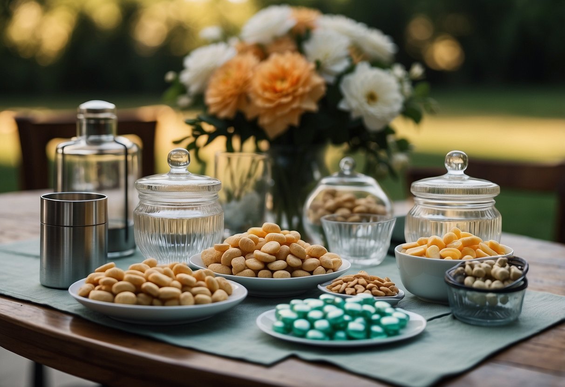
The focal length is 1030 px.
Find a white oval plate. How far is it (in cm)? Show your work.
Pixel: (160, 310)
Endpoints: (69, 292), (241, 301)
Span in pixels = √((241 − 69)² + (301 − 292)²) = 172 px
True span ≈ 18.0 cm
Depth = focal length × true span / span in pixels = 1030 × 18.0 / 172 = 107.8 cm
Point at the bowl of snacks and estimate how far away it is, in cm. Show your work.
Pixel: (156, 293)
Endpoints: (68, 290), (246, 295)
Span in pixels = √((246 − 68)² + (295 − 290)²) = 178 px
True span ≈ 18.6 cm
Depth = focal length × true span / span in pixels = 1030 × 18.6 / 178 = 107.6 cm
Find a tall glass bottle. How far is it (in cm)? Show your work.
Pixel: (102, 170)
Endpoints: (84, 103), (127, 255)
Span in pixels = √((127 − 84)² + (255 − 103)²) = 158 px
True span ≈ 22.1 cm
Depth = focal length × true span / span in pixels = 1030 × 22.1 / 158 = 144.1 cm
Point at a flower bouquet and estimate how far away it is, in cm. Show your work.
Pixel: (301, 95)
Endpoints: (172, 86), (430, 104)
Span in pixels = √((430 − 172)² + (104 − 86)²) = 259 px
True span ≈ 39.2 cm
Depth = focal length × true span / span in pixels = 1030 × 39.2 / 259 = 155.9 cm
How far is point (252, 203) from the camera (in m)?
1.48
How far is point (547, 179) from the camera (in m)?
2.08
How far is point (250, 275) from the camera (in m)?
1.17
